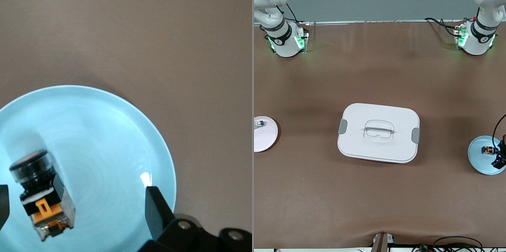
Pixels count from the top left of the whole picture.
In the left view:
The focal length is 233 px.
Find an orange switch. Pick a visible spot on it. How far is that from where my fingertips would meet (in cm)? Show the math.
Where the fingertips would meet: at (77, 198), depth ≈ 16.4 cm
Orange switch: at (42, 194), depth ≈ 18.3 cm
Forward = object depth - fingertip depth = 18.3 - 16.4 = 1.9 cm
Right of the fingertips ≈ -2.9 cm
Down from the fingertips ≈ 0.4 cm
Distance = sqrt(forward^2 + right^2 + down^2) = sqrt(1.9^2 + (-2.9)^2 + 0.4^2) = 3.5 cm
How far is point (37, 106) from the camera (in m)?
0.206
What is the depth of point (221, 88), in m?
0.217
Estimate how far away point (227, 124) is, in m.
0.220
